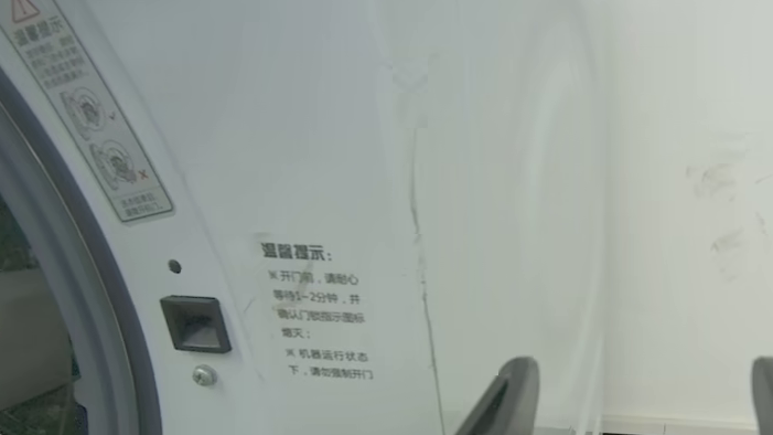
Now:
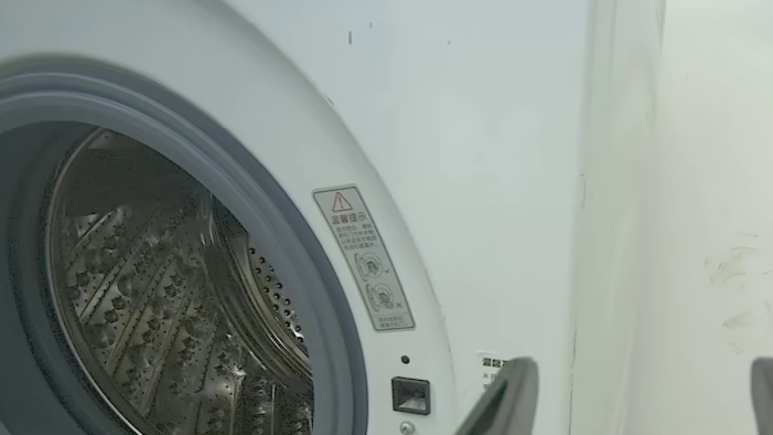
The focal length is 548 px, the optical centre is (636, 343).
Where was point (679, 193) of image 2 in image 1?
[650, 90]
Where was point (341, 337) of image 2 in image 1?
[76, 229]
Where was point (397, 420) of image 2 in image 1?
[187, 363]
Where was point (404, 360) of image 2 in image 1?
[173, 267]
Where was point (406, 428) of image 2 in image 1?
[202, 377]
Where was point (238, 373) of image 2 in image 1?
hidden
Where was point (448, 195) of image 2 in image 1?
out of view
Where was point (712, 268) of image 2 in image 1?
[695, 180]
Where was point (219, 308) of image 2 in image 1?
hidden
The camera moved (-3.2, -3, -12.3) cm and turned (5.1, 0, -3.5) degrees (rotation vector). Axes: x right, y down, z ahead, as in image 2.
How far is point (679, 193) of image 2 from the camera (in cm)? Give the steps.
Match in image 1: (650, 90)
Lens distortion: small
Corrected for the turn = (650, 90) rotated by (-5.1, 0, 3.5) degrees = (663, 148)
Shift in y = 148 - 193 = -45 px
Pixels from centre = 148 - 343 = -195 px
Depth = (focal length · move down - pixels from centre · move ahead) / shift = (548 · (-3) - (-195) · (-12.3)) / (-45) = (-1644 - 2398.5) / (-45) = -4042.5 / (-45) = 89.8 cm
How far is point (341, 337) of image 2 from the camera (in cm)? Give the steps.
Match in image 1: (76, 229)
Lens distortion: too large to triangulate
Depth by eye ≈ 32.0 cm
